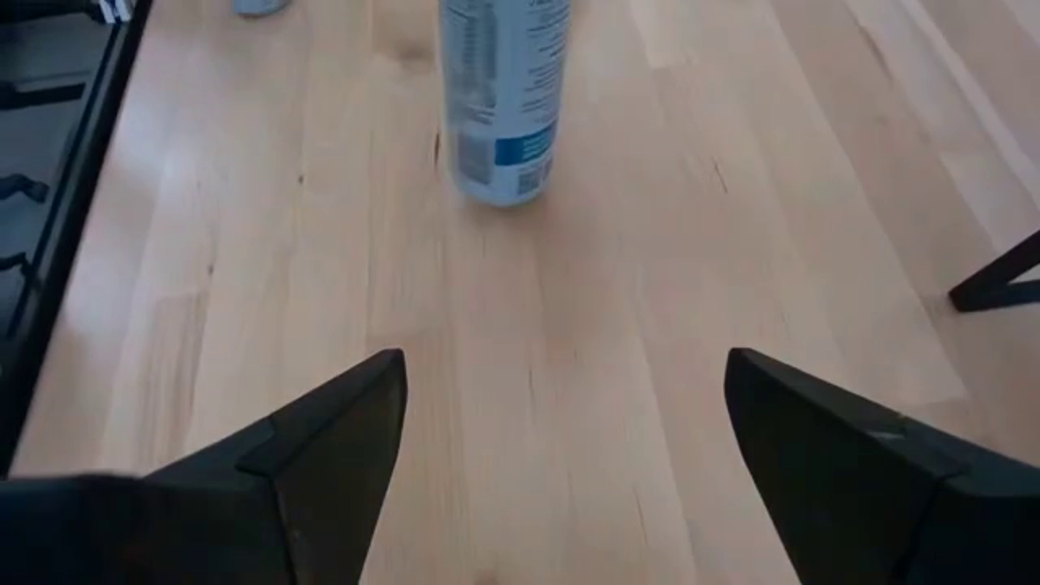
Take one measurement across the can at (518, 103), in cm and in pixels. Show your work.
True size ≈ 5.3 cm
Endpoints: (446, 103), (559, 103)
Size in pixels = 559 - 446 = 113 px
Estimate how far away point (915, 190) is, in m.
0.29
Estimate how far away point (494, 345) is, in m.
0.27
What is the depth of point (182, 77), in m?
0.39
